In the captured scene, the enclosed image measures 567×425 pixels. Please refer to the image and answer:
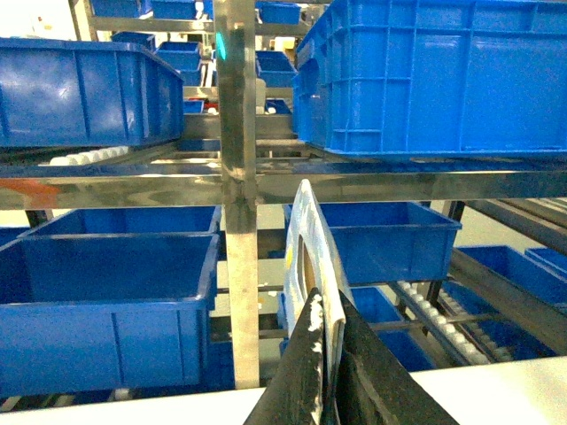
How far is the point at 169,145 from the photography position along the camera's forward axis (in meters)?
0.928

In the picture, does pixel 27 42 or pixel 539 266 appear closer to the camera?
pixel 27 42

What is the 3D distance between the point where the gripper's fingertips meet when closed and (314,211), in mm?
36

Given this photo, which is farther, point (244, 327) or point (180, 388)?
point (180, 388)

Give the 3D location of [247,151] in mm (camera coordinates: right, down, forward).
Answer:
(-47, -71, 378)

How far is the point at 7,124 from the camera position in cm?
61.7

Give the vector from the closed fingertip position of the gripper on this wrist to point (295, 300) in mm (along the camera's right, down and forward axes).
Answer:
(-8, 9, 38)

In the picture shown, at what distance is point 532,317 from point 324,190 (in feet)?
2.266

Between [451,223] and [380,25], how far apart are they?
0.785 metres

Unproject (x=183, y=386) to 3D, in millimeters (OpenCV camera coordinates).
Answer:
(-193, 300, 632)

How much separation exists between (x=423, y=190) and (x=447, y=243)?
64.4 cm

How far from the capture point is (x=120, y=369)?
1.903 feet

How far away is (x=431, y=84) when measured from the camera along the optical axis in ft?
1.254

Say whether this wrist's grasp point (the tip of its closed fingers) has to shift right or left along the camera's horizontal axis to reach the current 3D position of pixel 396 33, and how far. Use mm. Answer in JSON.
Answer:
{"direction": "right", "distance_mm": 98}

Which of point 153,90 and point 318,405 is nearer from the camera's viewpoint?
point 318,405

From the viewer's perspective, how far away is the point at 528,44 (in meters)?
0.381

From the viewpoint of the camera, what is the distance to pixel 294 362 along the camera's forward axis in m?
0.070

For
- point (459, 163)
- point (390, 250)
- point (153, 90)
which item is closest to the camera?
point (459, 163)

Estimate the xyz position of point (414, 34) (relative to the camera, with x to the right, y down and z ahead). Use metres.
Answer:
(0.124, -0.189, 0.363)

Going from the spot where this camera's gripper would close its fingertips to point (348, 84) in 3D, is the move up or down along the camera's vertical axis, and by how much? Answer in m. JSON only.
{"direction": "up", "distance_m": 0.167}

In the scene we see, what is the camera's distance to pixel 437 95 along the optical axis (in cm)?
38.6

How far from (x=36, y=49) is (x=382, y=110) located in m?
0.571

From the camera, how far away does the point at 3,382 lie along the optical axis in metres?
0.562

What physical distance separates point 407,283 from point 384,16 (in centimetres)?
79.5

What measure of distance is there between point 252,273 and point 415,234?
665 mm

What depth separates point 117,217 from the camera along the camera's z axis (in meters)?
1.146

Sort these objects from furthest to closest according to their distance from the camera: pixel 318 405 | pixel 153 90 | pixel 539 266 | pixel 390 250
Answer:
pixel 539 266, pixel 390 250, pixel 153 90, pixel 318 405
